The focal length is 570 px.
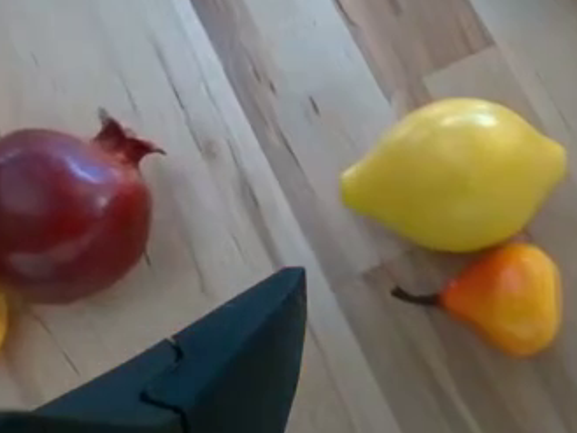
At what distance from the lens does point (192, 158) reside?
0.195 meters

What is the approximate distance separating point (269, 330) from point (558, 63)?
156mm

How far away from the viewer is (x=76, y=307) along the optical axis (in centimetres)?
19.1

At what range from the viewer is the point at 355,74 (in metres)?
0.193

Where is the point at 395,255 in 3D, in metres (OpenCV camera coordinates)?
(0.035, 0.012, 0.181)

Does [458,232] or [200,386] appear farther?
[458,232]

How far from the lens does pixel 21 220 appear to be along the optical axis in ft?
0.508

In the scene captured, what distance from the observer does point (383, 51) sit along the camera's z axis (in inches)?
7.60

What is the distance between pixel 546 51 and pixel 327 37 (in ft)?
0.256

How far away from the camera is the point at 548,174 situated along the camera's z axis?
148 millimetres

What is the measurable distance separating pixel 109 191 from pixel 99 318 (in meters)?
0.049

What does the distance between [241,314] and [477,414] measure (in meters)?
0.116

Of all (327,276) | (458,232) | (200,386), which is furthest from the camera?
(327,276)

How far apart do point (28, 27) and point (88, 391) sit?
17.9cm

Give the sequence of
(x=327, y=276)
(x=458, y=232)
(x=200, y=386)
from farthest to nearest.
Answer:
1. (x=327, y=276)
2. (x=458, y=232)
3. (x=200, y=386)

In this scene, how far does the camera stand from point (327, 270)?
0.600ft

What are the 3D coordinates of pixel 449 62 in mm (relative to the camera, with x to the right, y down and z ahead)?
(56, -54, 189)

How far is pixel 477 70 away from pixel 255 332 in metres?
0.145

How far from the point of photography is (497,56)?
188 mm

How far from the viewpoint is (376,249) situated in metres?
0.182

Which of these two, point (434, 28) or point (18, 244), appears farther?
point (434, 28)

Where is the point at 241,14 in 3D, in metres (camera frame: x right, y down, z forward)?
(-0.016, -0.071, 0.202)
